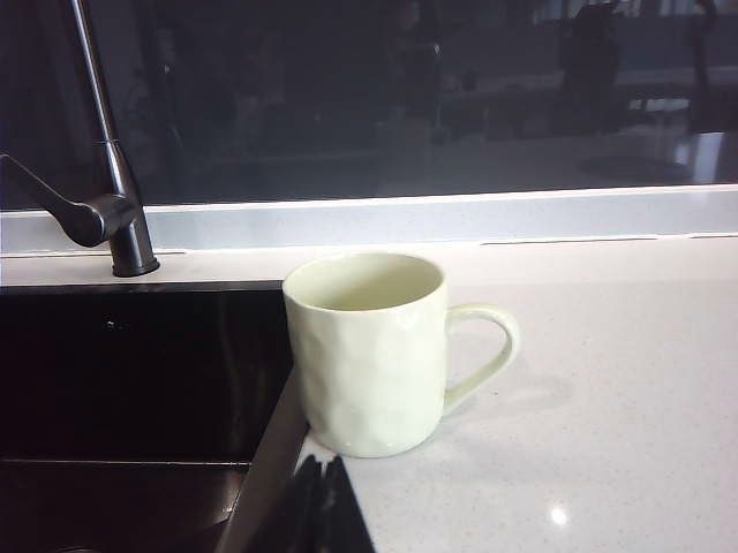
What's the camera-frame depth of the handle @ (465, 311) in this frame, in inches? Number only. 10.7
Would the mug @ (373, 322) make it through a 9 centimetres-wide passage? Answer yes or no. no
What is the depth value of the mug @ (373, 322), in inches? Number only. 9.5
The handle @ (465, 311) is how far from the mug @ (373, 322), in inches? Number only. 2.2
